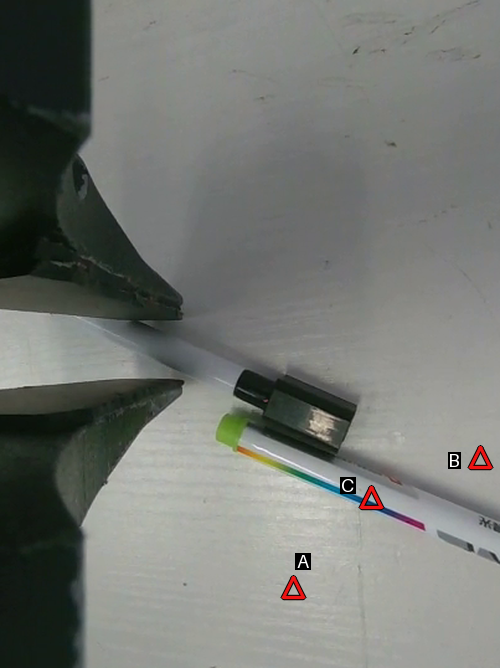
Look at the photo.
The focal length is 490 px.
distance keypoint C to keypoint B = 0.032 metres
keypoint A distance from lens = 0.146 metres
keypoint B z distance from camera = 0.132 metres
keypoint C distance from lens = 0.129 metres
